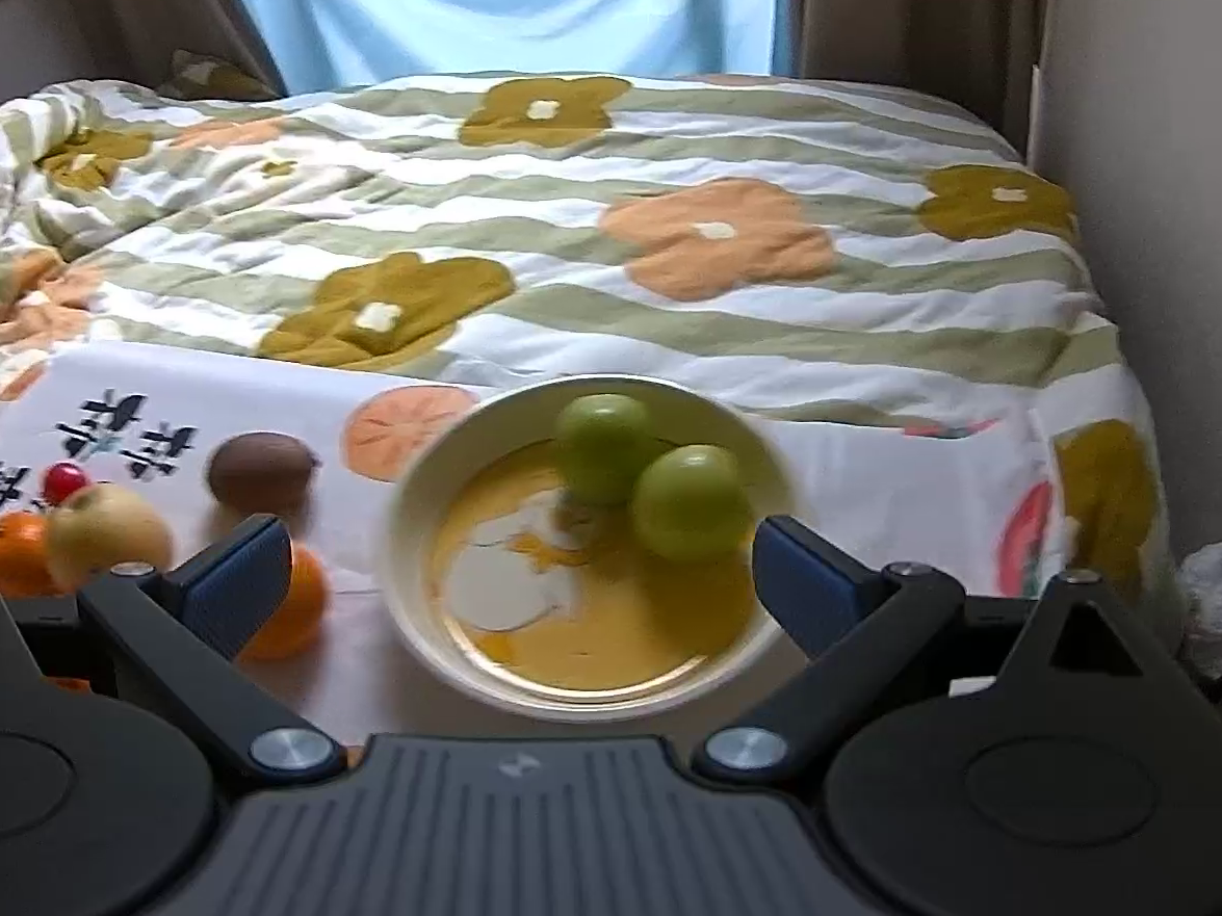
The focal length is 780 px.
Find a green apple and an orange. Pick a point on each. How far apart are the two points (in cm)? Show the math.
Green apple: pixel (693, 511), depth ≈ 32.8 cm
Orange: pixel (11, 544), depth ≈ 36.0 cm
Difference in the image plane ≈ 36.4 cm
Depth difference = 36.0 - 32.8 = 3.2 cm
Distance = √(difference in the image plane² + depth difference²) = √(36.4² + 3.2²) = 36.5 cm
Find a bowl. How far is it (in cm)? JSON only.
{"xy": [508, 421], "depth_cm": 42.1}
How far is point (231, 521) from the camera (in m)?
0.417
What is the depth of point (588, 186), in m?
1.056
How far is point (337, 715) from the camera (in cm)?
31.5
